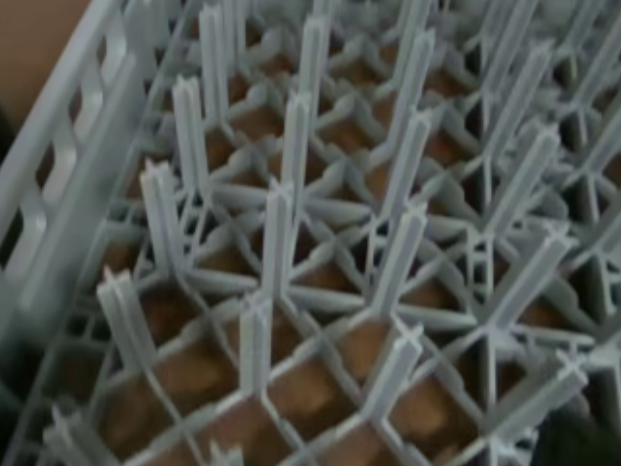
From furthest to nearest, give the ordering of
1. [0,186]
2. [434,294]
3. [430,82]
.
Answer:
[430,82], [434,294], [0,186]

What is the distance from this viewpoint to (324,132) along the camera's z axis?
1.268 feet

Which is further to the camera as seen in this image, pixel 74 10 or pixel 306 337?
pixel 74 10

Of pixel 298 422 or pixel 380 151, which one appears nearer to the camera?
pixel 298 422

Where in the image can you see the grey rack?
[424,209]

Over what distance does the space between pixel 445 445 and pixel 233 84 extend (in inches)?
9.77

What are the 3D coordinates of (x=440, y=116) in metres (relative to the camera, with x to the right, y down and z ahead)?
(0.077, -0.071, 0.393)

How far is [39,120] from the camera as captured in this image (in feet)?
0.84

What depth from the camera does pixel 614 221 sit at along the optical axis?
12.94 inches

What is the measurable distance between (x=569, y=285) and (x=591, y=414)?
6.2cm

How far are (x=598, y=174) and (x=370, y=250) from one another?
0.14 meters

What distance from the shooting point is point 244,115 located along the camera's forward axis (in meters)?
0.39

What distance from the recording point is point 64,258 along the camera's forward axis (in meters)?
0.29

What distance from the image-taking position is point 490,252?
33.9cm

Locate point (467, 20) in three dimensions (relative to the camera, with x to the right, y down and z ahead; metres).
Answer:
(0.107, -0.148, 0.446)

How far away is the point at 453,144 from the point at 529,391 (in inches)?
7.15

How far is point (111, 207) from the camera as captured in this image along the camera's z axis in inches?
13.24

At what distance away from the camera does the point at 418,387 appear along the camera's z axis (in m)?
0.31
